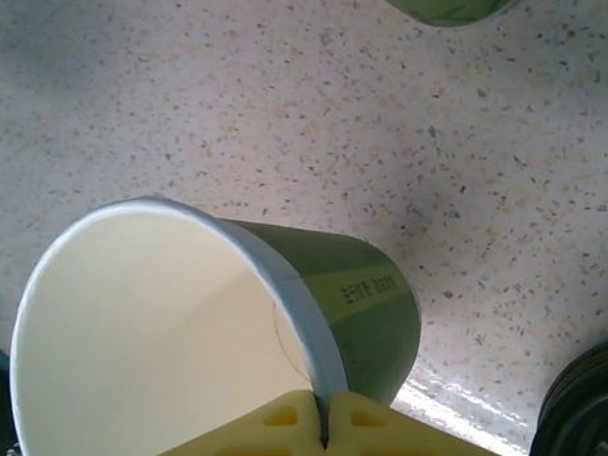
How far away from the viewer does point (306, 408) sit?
0.082m

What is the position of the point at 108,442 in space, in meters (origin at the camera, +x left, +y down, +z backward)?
(0.053, 0.058, -0.139)

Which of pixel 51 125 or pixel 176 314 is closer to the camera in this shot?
pixel 176 314

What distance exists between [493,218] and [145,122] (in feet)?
0.682

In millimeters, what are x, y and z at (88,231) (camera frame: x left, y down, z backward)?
(50, 1, -119)

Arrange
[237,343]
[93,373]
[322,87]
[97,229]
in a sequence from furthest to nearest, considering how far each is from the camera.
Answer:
[322,87] → [237,343] → [93,373] → [97,229]

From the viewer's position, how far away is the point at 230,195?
0.286 metres

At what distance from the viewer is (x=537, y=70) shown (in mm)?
210

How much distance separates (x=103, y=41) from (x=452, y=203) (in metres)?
0.238

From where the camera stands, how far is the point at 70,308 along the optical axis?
13.3cm

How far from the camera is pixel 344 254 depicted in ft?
0.458

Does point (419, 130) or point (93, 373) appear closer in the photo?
point (93, 373)

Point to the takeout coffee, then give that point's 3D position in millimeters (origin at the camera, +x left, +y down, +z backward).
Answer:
(349,302), at (-10, 17, -116)

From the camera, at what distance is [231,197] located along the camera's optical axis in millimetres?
285

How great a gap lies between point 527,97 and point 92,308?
0.605 ft

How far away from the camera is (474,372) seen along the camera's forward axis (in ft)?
0.756

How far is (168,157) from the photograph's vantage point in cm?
30.5

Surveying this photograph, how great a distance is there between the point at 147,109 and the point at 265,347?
0.189 meters
